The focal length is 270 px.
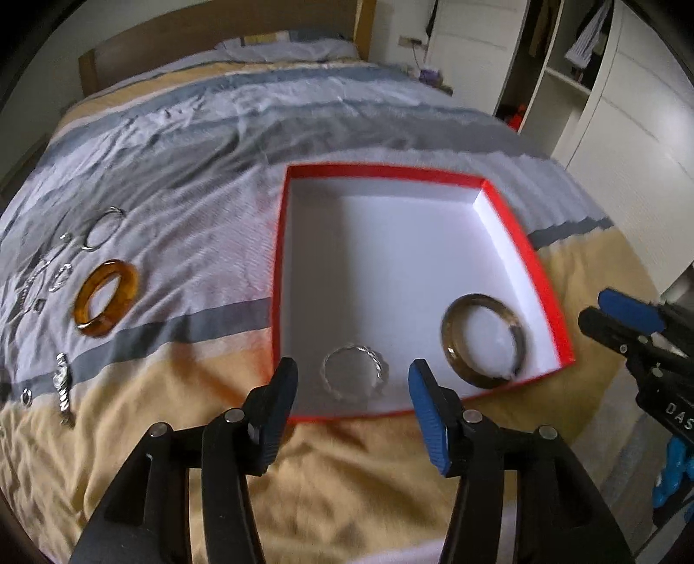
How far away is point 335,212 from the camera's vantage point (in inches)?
9.40

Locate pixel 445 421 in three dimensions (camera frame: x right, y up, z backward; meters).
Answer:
(0.029, -0.039, -0.074)

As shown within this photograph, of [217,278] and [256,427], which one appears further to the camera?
[217,278]

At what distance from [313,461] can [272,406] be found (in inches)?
2.91

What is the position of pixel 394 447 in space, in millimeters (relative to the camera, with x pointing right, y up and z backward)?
(24, -88, -138)

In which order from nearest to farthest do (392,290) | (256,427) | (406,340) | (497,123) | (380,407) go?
1. (256,427)
2. (380,407)
3. (406,340)
4. (392,290)
5. (497,123)

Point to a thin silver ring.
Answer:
[102,228]

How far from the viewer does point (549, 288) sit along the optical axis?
0.174 meters

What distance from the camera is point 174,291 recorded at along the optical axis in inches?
6.86

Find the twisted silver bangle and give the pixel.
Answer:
(354, 376)

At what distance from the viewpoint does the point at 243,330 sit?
0.551ft

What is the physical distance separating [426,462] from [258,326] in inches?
5.45

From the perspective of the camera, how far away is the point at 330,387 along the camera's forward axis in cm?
15.9

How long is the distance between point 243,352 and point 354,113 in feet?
1.481

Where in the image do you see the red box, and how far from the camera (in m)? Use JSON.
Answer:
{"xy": [551, 295], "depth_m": 0.172}

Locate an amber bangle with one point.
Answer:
(106,297)

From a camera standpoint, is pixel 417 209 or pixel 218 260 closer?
pixel 218 260

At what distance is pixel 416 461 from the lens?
0.133m

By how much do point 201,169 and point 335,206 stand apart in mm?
187

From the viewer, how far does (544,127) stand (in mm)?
1062

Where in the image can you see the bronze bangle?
(484, 341)

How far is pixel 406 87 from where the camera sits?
2.109ft
